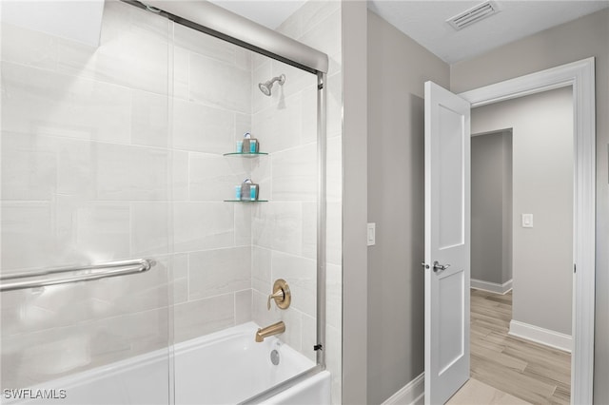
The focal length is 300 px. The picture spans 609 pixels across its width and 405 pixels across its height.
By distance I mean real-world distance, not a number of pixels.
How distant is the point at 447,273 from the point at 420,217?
41 centimetres

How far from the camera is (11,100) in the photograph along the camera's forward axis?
796 mm

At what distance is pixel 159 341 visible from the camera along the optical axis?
1.03 meters

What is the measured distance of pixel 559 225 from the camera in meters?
2.85

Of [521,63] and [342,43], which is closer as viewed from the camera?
[342,43]

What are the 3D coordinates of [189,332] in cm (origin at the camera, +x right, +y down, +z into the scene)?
(-68, 77, 174)

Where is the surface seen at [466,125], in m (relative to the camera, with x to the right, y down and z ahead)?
(1.20, -0.57, 2.18)

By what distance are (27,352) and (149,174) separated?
0.60 m

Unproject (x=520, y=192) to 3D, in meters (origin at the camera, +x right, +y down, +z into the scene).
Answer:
(2.28, -0.11, 3.12)

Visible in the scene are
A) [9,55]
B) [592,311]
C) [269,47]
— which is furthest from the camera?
[592,311]

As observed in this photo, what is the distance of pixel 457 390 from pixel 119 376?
2183 mm

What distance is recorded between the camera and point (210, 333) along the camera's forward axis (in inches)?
71.4

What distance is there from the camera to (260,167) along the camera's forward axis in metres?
1.74

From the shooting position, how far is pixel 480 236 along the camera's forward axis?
4500 millimetres

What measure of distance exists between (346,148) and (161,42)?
0.87 meters

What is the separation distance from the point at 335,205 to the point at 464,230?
123 cm

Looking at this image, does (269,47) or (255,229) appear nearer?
(269,47)

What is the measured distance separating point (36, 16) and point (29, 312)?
0.85 m

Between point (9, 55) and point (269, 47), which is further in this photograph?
point (269, 47)

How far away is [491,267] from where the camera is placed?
4391mm

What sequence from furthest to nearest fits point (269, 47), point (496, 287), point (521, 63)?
point (496, 287), point (521, 63), point (269, 47)

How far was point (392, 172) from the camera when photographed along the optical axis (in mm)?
1852

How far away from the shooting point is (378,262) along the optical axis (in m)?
1.75
